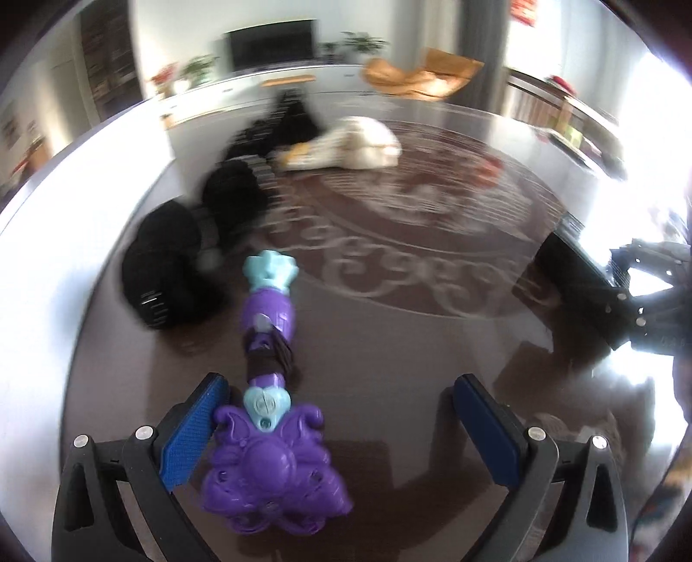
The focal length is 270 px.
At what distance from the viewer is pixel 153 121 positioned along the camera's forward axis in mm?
208

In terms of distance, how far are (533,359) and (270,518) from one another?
0.150 meters

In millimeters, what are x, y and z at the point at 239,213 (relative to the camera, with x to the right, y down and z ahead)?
(-55, -47, 134)

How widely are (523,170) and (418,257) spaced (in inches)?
10.35

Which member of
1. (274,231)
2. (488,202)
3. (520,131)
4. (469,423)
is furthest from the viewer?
(520,131)

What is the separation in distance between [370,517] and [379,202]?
19.9cm

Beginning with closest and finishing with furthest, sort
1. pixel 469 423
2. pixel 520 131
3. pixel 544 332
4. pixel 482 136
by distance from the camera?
pixel 469 423 → pixel 544 332 → pixel 482 136 → pixel 520 131

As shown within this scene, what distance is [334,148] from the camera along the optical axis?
0.641 feet

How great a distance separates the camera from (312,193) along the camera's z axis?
0.657ft

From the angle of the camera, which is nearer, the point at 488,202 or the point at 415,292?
the point at 415,292

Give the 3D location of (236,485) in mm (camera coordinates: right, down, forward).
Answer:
(-36, 65, 72)

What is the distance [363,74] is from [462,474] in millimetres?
2212

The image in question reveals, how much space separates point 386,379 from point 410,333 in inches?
1.09

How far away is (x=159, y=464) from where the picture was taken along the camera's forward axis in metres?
0.053

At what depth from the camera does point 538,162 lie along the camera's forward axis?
29.2 centimetres

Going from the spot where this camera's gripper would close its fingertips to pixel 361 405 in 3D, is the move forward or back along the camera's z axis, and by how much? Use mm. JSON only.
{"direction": "back", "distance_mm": 20}

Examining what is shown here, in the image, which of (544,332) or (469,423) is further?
(544,332)

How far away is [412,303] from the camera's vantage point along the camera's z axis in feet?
0.463

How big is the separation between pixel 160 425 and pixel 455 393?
0.118 metres

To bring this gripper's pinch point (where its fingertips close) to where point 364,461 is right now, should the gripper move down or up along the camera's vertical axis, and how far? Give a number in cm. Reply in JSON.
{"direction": "down", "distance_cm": 3.2}

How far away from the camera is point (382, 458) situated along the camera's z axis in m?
0.097

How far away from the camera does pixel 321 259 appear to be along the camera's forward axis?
159mm

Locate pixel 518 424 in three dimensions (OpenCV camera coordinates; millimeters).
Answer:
(60, 41, 67)

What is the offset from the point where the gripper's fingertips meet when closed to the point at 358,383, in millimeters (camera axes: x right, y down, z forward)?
(9, 3, -14)

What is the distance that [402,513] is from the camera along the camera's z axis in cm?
8.2

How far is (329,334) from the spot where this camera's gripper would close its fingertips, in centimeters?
1.8
